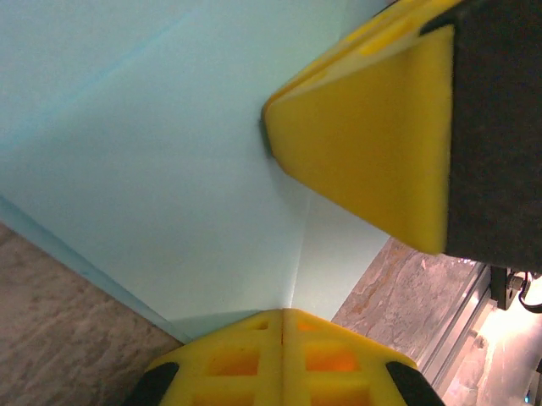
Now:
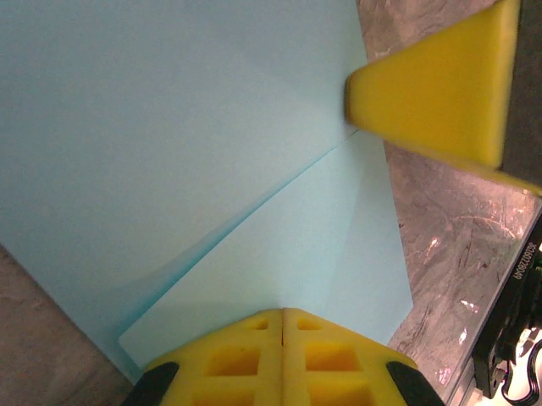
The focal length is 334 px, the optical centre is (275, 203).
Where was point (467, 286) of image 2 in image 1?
hidden
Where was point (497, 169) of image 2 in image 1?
moved
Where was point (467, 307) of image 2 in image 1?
hidden
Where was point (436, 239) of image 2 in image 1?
hidden
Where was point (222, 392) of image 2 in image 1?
on the gripper
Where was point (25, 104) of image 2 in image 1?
out of view
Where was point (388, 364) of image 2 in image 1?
on the gripper
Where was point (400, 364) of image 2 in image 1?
on the gripper
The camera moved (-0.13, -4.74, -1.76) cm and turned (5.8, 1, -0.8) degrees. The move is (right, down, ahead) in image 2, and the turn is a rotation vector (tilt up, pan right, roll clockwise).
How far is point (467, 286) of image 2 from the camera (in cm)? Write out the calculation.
Match in image 1: hidden, so can't triangulate
Estimated depth ~ 20.3 cm
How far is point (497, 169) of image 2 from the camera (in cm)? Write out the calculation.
Match in image 1: it moved, so can't triangulate
Estimated depth ~ 7.2 cm
